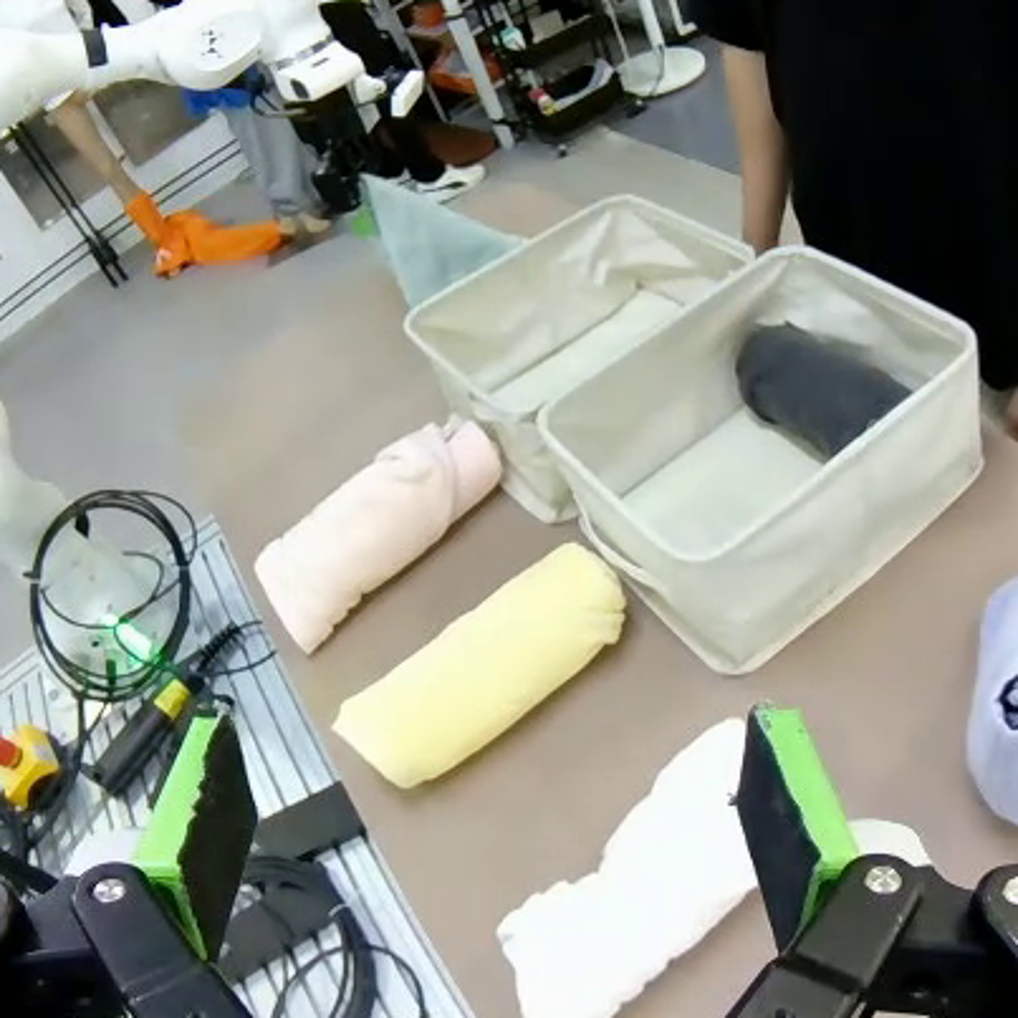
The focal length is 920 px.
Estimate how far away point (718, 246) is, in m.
0.836
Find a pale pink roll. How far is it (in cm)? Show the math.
Position in the image: (392, 511)
Edge pixels: (343, 485), (412, 562)
Apparent size = √((412 − 343)² + (562 − 485)²) = 103 px
True size ≈ 9.2 cm
Distance from the camera = focal length × true size ÷ apparent size = 920 × 9.2 ÷ 103 = 82.2 cm
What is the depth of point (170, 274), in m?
3.845
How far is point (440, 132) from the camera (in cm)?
365.8
